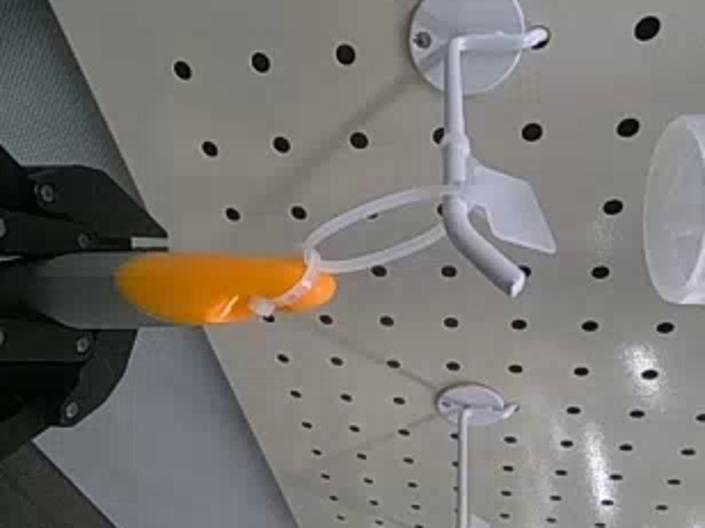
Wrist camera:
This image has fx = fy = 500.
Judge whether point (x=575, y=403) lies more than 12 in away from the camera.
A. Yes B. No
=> B
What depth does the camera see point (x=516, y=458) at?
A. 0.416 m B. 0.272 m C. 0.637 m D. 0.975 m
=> B
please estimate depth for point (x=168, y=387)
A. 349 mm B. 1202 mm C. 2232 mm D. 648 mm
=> A
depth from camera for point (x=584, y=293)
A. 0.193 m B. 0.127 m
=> A
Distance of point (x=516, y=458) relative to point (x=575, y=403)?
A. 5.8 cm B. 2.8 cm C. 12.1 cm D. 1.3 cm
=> A
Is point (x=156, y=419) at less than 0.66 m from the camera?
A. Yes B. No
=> A
